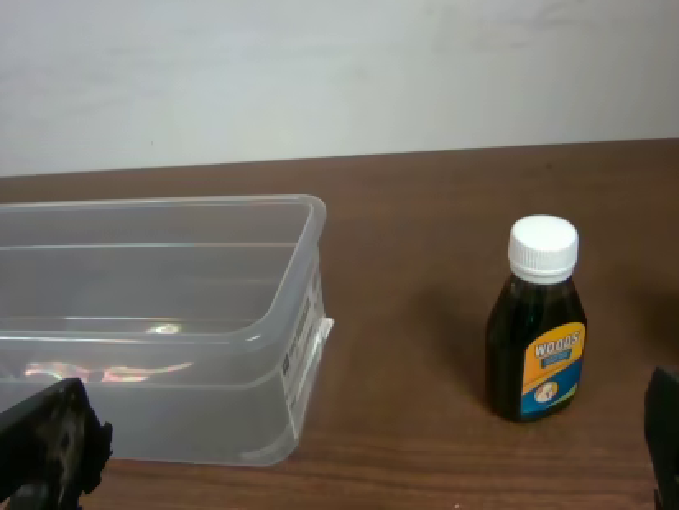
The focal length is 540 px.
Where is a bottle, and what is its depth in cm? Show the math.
Pixel: (536, 323)
Edge pixels: (489, 318), (586, 318)
Apparent span = 586 - 489 = 97 px
Actual span ≈ 4.6 cm
Distance from the camera = focal length * actual span / apparent span = 540 * 4.6 / 97 = 25.6 cm
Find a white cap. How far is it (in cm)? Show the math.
Pixel: (543, 237)
Edge pixels: (508, 250), (576, 250)
Apparent span = 576 - 508 = 68 px
Actual span ≈ 2.9 cm
Distance from the camera = focal length * actual span / apparent span = 540 * 2.9 / 68 = 23.0 cm
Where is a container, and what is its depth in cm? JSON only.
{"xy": [148, 296], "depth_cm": 39.0}
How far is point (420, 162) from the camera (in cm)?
60.2
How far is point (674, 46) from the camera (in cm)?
53.6
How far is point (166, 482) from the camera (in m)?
0.283
